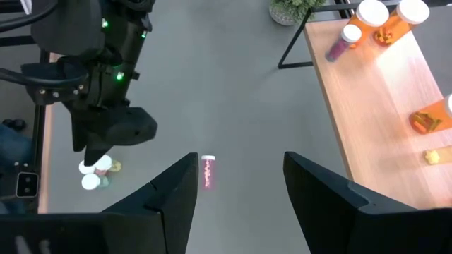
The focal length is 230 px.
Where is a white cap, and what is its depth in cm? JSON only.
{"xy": [413, 10], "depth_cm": 33.8}
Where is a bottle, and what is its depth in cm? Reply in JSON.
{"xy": [350, 34], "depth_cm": 33.5}
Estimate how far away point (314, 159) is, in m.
0.479
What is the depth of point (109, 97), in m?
0.275
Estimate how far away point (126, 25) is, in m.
0.243
